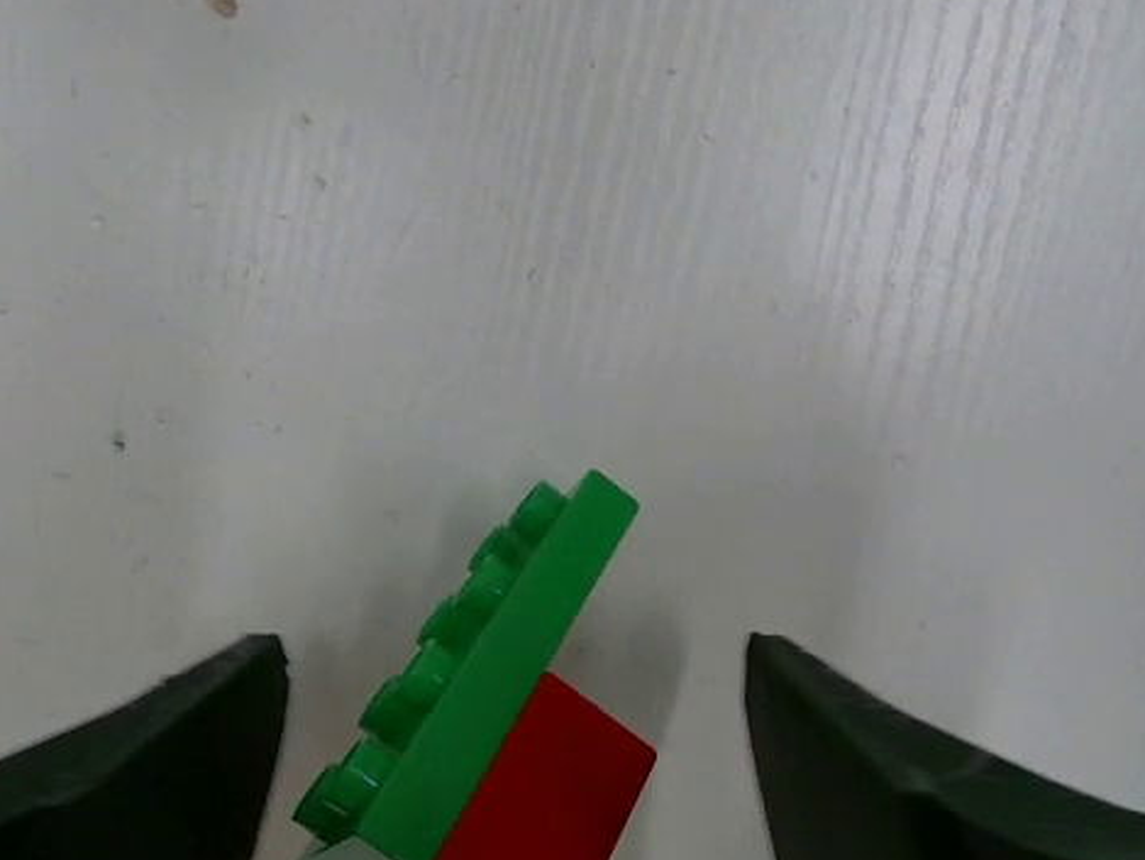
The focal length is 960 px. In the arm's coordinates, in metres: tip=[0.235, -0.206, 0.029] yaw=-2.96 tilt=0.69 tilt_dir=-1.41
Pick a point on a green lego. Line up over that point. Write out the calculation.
Green lego: at (384, 807)
Going straight down, the gripper lands at: (509, 655)
Error right in the image: about -0.014 m
Error up in the image: about -0.007 m
Image right, in the arm's axes = (cos(yaw), sin(yaw)) = (cos(-2.96), sin(-2.96)) = (-0.984, -0.181)
Image up, in the arm's axes = (-sin(yaw), cos(yaw)) = (0.181, -0.984)
Move = error right * image right + error up * image up = -0.014 * (-0.984, -0.181) + (-0.007) * (0.181, -0.984) = (0.013, 0.009) m
Target = tip + move = (0.235, -0.206) + (0.013, 0.009) = (0.248, -0.197) m
Distance to move = sqrt(0.013^2 + 0.009^2) = 0.016 m
Lined up to begin with (within 0.02 m)? 0.016 < 0.02, so yes
